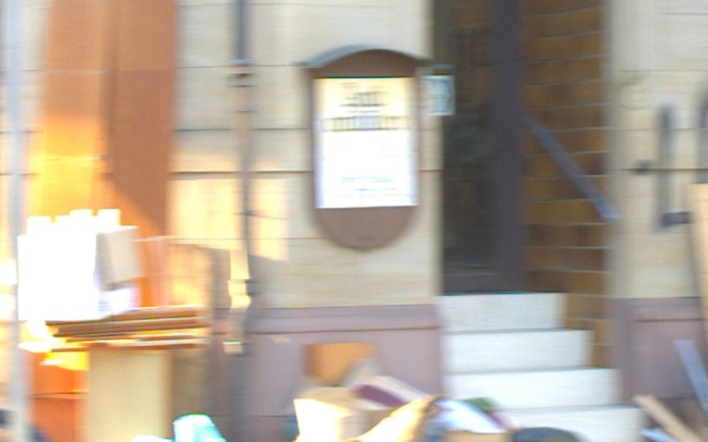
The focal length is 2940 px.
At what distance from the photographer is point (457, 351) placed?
14.2 m

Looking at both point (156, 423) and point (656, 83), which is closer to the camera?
point (156, 423)

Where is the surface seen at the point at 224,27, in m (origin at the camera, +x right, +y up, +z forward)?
(-0.62, 0.92, 14.02)

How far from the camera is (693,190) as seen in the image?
14874mm

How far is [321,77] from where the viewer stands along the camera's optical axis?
45.8 ft

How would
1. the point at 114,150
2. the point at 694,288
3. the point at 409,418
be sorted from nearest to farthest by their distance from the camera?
the point at 409,418 < the point at 114,150 < the point at 694,288

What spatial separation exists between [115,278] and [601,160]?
10.5 feet

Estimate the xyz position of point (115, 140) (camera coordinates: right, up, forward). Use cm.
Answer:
(-114, 38, 1399)

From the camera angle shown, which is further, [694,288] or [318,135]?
[694,288]

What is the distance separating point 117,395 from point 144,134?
133 cm

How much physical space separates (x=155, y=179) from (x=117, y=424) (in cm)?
126

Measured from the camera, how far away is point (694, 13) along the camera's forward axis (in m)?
14.9

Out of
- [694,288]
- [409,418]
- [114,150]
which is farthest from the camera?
[694,288]

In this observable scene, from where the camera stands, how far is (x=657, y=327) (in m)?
14.8

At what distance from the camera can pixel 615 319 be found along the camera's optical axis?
49.8ft

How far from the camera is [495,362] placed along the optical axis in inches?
586

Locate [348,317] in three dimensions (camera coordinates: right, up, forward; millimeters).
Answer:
(-25, -456, 14039)

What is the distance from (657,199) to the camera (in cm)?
1485

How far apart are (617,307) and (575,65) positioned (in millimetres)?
1312

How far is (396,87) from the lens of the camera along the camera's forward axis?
14.2 meters

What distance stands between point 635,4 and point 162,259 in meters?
2.89

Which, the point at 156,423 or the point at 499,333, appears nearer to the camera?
the point at 156,423

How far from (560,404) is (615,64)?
70.0 inches
